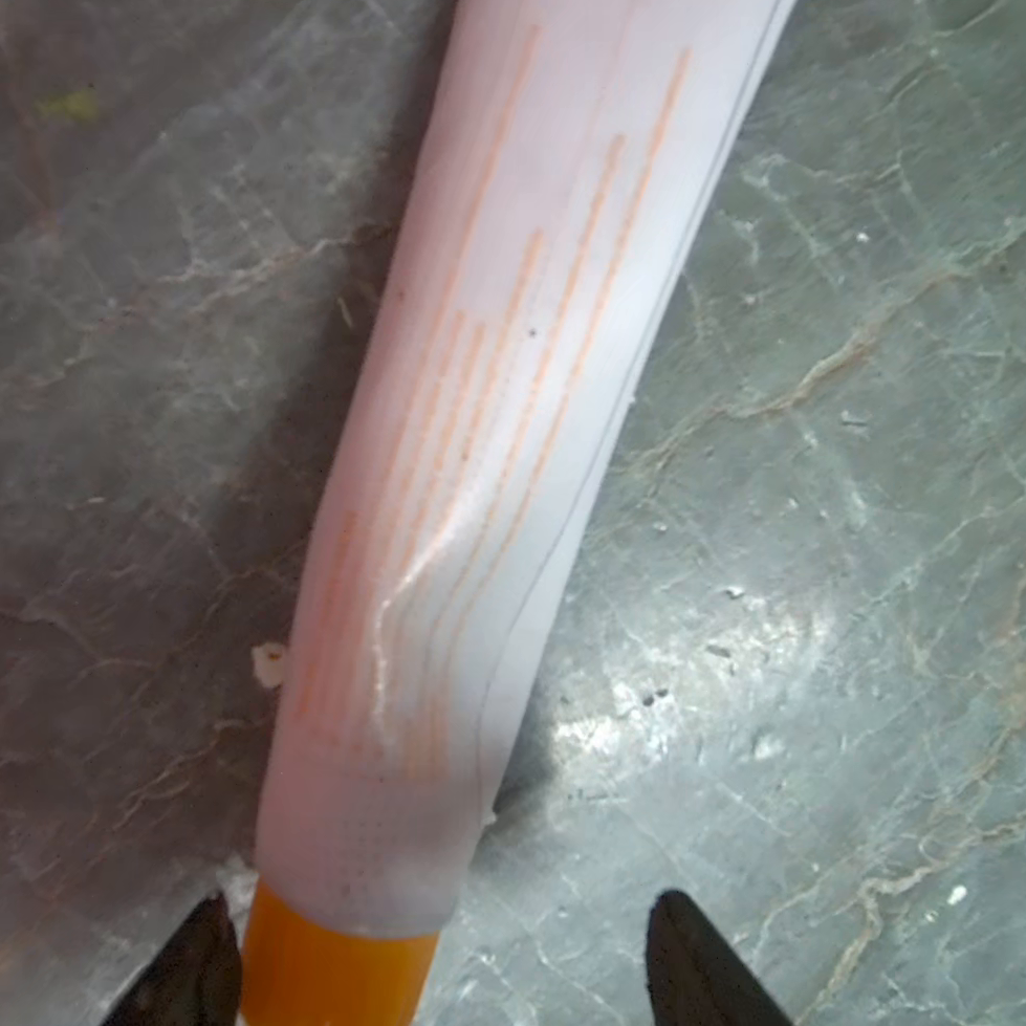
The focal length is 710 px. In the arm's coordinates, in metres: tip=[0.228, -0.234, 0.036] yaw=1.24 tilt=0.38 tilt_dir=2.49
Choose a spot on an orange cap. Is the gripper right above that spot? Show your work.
Orange cap: pixel (328, 987)
Spot straight below the gripper: (439, 902)
Offset right in the image: about -0.016 m
Offset up in the image: about -0.009 m
Image right, in the arm's axes = (cos(yaw), sin(yaw)) = (cos(1.24), sin(1.24)) = (0.325, 0.946)
Image up, in the arm's axes = (-sin(yaw), cos(yaw)) = (-0.946, 0.325)
Move = offset right * image right + offset up * image up = -0.016 * (0.325, 0.946) + (-0.009) * (-0.946, 0.325) = (0.003, -0.018) m
Goal = tip + move = (0.228, -0.234) + (0.003, -0.018) = (0.231, -0.252) m
Length of the move = sqrt(0.003^2 + (-0.018)^2) = 0.018 m
Lined up (within 0.02 m)? 0.018 < 0.02, so yes
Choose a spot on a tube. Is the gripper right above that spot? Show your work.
Tube: pixel (621, 8)
Spot straight below the gripper: (439, 902)
Offset right in the image: about 0.024 m
Offset up in the image: about 0.113 m
Image right, in the arm's axes = (cos(yaw), sin(yaw)) = (cos(1.24), sin(1.24)) = (0.325, 0.946)
Image up, in the arm's axes = (-sin(yaw), cos(yaw)) = (-0.946, 0.325)
Move = offset right * image right + offset up * image up = 0.024 * (0.325, 0.946) + 0.113 * (-0.946, 0.325) = (-0.099, 0.059) m
Goal = tip + move = (0.228, -0.234) + (-0.099, 0.059) = (0.129, -0.175) m
Length of the move = sqrt((-0.099)^2 + 0.059^2) = 0.115 m
Lined up (within 0.02 m)? 0.115 >= 0.02, so no
